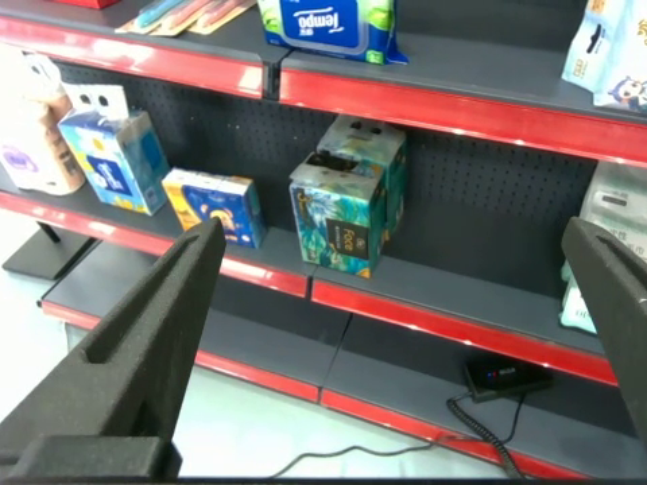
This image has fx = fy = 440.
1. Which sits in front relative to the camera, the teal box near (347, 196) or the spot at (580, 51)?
the spot at (580, 51)
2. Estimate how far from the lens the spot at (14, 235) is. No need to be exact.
about 146 centimetres
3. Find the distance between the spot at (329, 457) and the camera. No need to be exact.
about 100 centimetres
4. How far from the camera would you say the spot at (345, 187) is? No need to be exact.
about 67 centimetres
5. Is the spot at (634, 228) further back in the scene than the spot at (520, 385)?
nope
